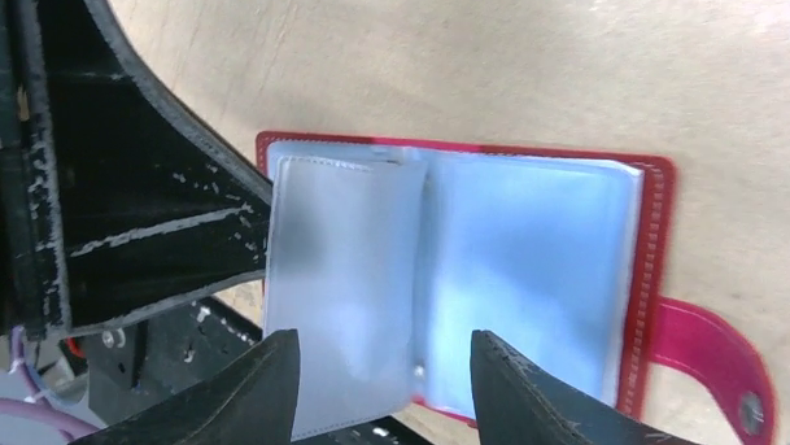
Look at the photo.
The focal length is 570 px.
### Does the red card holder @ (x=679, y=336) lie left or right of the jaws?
right

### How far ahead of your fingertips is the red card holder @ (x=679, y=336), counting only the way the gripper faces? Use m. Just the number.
0.012

